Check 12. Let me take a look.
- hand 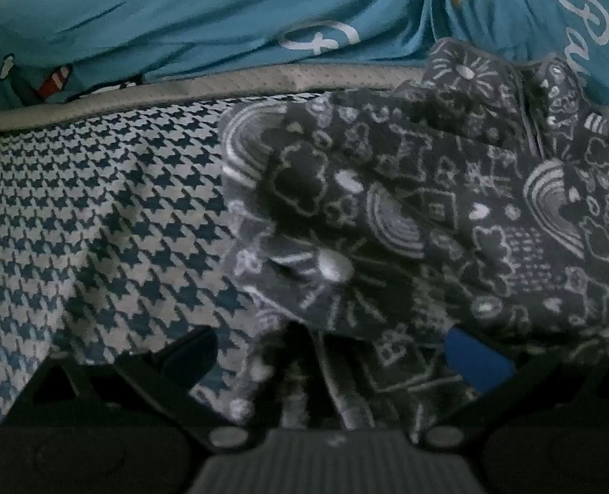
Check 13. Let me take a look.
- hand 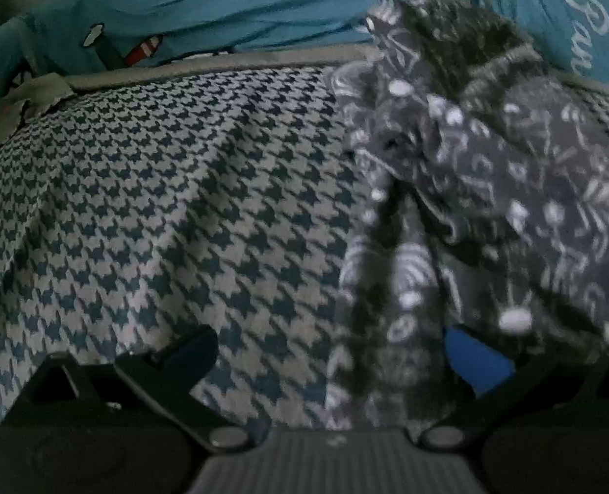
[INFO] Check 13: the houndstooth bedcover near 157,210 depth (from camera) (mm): 252
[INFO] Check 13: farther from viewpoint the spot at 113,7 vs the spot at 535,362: spot at 113,7
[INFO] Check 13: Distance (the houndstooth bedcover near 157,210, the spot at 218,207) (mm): 49
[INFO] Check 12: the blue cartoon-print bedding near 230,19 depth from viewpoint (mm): 300
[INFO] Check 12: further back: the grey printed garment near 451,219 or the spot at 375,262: grey printed garment near 451,219
